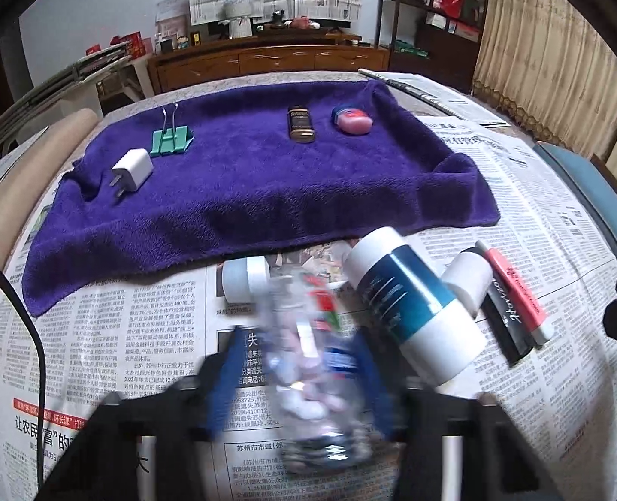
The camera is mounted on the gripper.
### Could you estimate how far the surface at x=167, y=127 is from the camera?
Approximately 9.8 inches.

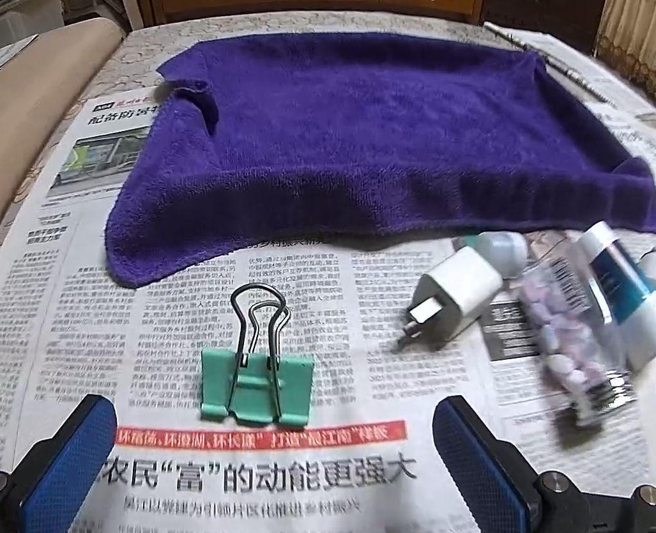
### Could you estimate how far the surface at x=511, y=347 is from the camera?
Approximately 6.5 inches.

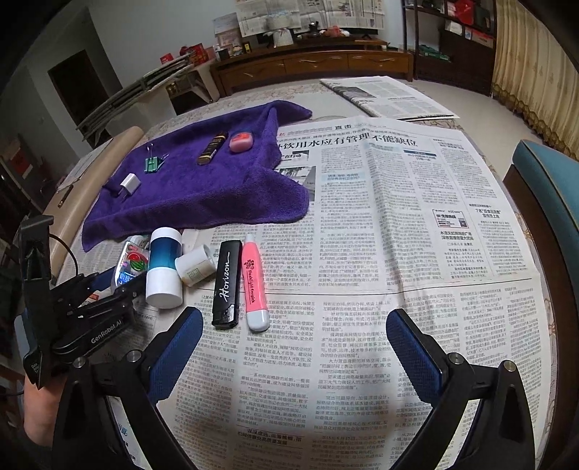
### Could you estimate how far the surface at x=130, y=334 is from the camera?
Approximately 6.9 inches.

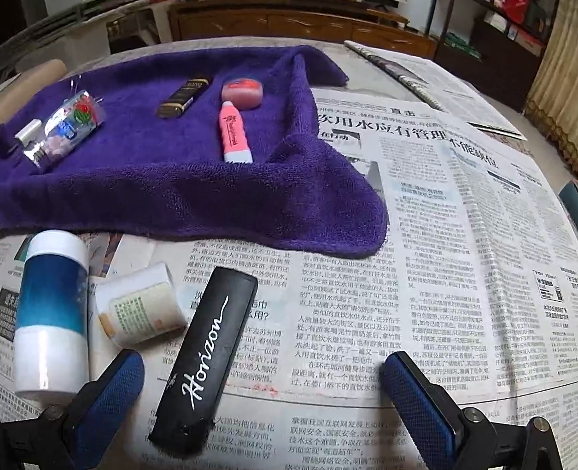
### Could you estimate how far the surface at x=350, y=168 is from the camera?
Approximately 5.4 inches.

